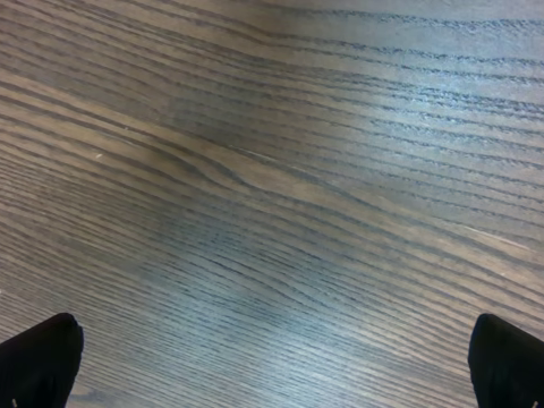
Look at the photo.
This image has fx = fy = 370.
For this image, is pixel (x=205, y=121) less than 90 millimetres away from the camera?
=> no
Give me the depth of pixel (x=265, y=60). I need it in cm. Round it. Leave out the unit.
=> 16
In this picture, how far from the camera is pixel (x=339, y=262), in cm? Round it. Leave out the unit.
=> 18
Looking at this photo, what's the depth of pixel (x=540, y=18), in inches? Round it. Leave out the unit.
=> 6
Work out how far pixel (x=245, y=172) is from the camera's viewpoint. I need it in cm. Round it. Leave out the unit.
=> 17
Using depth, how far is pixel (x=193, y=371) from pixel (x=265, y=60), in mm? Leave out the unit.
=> 166
